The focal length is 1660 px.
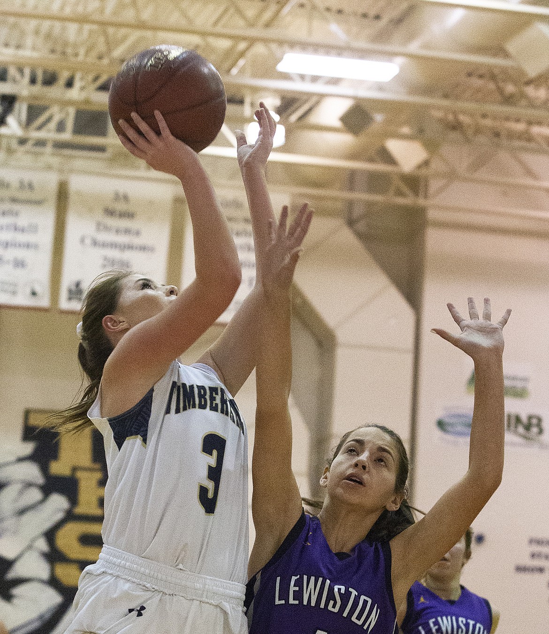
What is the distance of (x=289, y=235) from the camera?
13.6 ft

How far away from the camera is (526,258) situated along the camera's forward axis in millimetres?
19781

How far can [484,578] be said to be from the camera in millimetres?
18281

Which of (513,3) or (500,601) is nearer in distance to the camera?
(513,3)

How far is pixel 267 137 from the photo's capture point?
4.72m

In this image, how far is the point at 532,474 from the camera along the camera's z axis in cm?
1887

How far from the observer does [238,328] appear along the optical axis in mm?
5137

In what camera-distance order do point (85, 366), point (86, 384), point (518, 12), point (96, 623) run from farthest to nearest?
point (86, 384), point (518, 12), point (85, 366), point (96, 623)

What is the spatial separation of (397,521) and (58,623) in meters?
12.4

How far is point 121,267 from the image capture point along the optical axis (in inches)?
642

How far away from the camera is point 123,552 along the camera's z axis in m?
4.15

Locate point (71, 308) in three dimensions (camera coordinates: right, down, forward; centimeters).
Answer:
(-199, -9, 1623)

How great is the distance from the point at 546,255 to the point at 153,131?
15.9m

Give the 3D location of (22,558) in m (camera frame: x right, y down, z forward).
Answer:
(-2.63, 2.51, 17.23)

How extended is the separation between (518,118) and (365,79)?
135 inches

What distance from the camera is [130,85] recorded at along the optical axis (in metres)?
4.53

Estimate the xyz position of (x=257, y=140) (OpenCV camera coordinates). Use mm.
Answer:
(-49, -508, 4770)

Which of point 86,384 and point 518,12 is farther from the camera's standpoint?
point 86,384

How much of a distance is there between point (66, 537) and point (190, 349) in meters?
2.36

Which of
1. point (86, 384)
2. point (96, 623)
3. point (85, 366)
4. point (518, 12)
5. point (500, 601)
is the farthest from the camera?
point (500, 601)

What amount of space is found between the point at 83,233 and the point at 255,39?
3883 millimetres

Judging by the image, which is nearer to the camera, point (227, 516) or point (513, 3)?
point (227, 516)

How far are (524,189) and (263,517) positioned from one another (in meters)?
15.5
